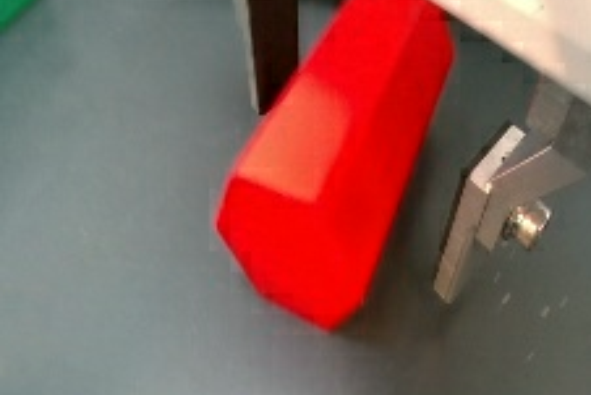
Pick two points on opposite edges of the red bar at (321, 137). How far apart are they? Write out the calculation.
True size ~ 4.6 cm
Edge pixels: (268, 118), (408, 170)
Size in pixels = sqrt((408 - 268)**2 + (170 - 118)**2) = 149 px
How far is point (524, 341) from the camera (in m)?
0.13
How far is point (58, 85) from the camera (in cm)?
21.4
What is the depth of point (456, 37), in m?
0.22
